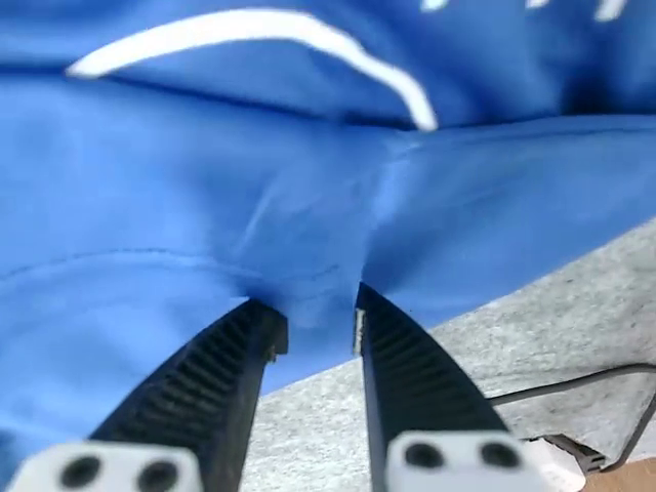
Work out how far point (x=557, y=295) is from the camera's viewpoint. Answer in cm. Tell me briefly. From where the picture was taken, point (x=557, y=295) is about 15.6 centimetres away.
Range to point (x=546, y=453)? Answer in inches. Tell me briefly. Relative to the camera, point (x=546, y=453) sits at a depth of 9.2 inches.
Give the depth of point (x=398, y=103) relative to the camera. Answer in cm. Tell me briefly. From the viewpoint of this photo, point (x=398, y=103) is 9.9 centimetres away.
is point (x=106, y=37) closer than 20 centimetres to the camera Yes.
